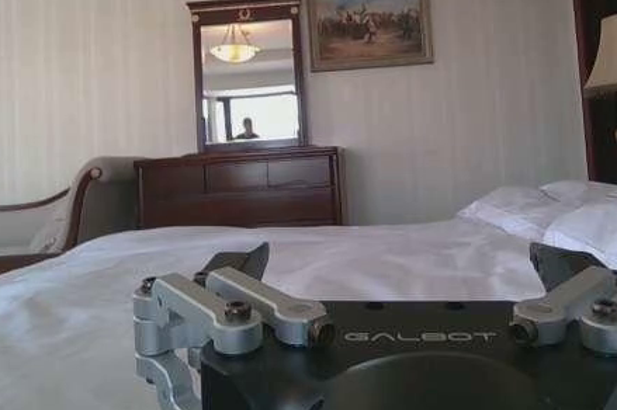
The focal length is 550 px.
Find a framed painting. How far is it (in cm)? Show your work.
Location: (370, 21)
Endpoints: (309, 26), (428, 17)
Size in pixels = √((428 − 309)² + (26 − 17)²) = 119 px
Physical size ≈ 77.4 cm
Distance = focal length × physical size ÷ size in pixels = 550 × 77.4 ÷ 119 = 357.7 cm
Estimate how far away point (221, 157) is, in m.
3.072
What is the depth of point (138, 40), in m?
3.599
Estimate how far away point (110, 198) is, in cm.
302.1
